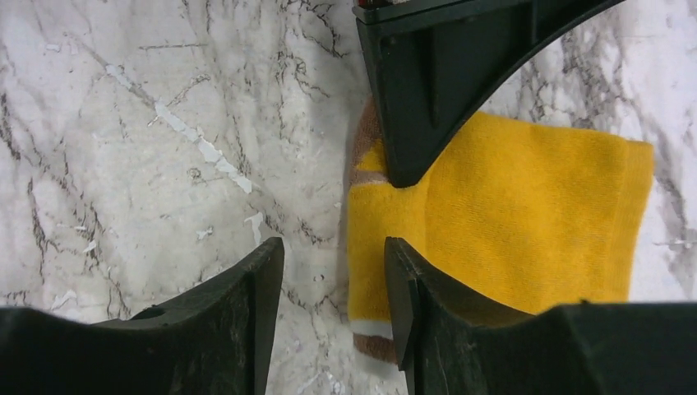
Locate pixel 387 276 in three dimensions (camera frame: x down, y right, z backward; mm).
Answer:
(30, 14, -141)

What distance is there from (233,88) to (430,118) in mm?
102

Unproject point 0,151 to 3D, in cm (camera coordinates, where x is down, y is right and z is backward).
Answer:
(-2.2, -15.8, -15.9)

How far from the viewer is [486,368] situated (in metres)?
0.051

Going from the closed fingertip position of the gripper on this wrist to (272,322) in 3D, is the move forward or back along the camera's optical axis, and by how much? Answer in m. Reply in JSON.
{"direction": "back", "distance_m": 0.028}

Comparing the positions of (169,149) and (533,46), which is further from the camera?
(169,149)

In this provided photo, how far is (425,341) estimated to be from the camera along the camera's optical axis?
0.080 metres

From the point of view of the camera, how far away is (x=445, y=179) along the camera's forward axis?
19.3cm

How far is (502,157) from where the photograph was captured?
7.69 inches

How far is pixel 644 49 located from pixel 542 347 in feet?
1.014

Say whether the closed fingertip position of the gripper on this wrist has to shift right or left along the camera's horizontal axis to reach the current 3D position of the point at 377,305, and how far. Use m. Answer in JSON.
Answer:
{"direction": "right", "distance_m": 0.018}

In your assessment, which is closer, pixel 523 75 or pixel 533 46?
pixel 533 46

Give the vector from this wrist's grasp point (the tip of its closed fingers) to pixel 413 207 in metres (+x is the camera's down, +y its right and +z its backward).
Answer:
(-0.015, 0.037, -0.023)

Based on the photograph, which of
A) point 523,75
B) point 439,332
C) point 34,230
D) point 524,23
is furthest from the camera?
point 523,75

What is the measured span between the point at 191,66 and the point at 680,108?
0.329 metres

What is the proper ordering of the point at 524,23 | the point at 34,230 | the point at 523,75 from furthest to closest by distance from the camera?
1. the point at 523,75
2. the point at 34,230
3. the point at 524,23

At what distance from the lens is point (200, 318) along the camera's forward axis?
0.069 metres

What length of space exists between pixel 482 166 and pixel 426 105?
0.060m

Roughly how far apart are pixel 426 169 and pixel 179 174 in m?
0.121

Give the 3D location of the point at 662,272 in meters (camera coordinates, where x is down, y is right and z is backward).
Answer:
(0.051, 0.218, -0.246)

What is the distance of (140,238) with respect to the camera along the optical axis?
0.171m

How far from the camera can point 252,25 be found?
0.187 m

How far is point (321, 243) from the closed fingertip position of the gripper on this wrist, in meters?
0.044

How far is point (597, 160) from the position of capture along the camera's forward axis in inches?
8.07

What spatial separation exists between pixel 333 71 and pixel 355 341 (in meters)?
0.140

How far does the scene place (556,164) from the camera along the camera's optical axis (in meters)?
0.209

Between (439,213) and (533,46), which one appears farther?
(439,213)
